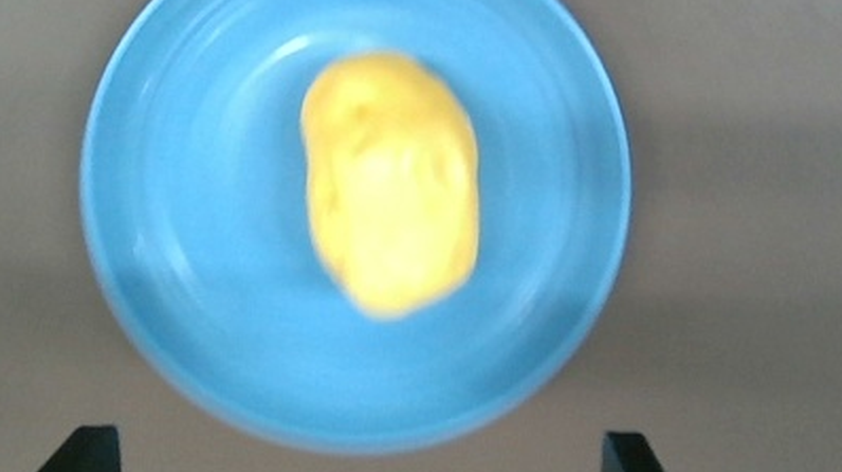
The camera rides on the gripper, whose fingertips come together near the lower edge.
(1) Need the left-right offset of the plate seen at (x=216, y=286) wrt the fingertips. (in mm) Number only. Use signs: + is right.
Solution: -67
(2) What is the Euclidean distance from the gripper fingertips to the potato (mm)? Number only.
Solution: 121
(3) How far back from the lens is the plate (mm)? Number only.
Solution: 315
